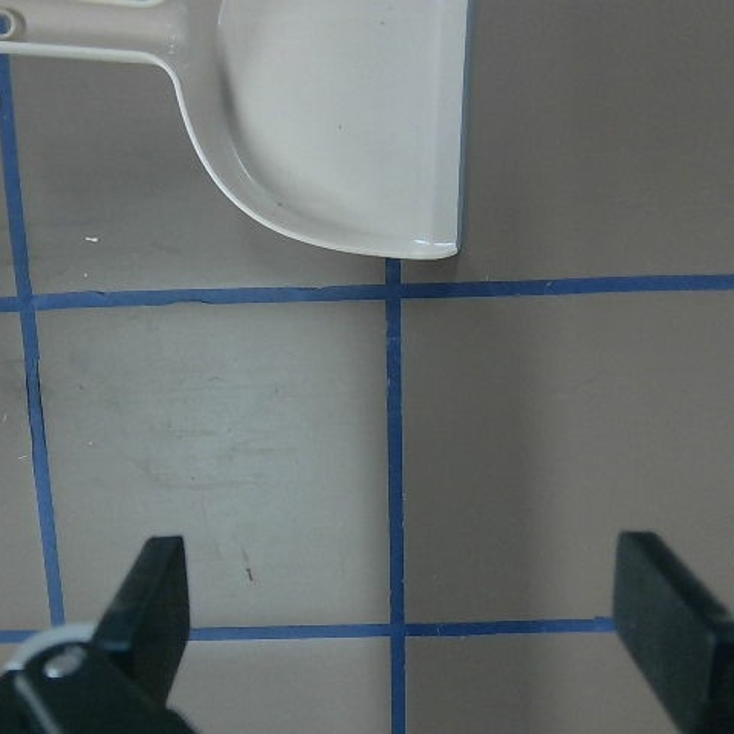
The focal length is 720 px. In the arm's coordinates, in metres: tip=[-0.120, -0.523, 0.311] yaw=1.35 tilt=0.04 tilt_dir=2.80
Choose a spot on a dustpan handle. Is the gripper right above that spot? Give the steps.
Dustpan handle: pixel (133, 31)
Spot straight below the gripper: (375, 346)
Error right in the picture: about -0.124 m
Error up in the picture: about 0.177 m
Picture right, in the arm's axes = (cos(yaw), sin(yaw)) = (cos(1.35), sin(1.35)) = (0.219, 0.976)
Picture up, in the arm's axes = (-sin(yaw), cos(yaw)) = (-0.976, 0.219)
Move = error right * picture right + error up * picture up = -0.124 * (0.219, 0.976) + 0.177 * (-0.976, 0.219) = (-0.200, -0.082) m
Goal = tip + move = (-0.120, -0.523) + (-0.200, -0.082) = (-0.320, -0.605) m
Length of the move = sqrt((-0.200)^2 + (-0.082)^2) = 0.216 m
Lined up (within 0.02 m)? 0.216 >= 0.02, so no
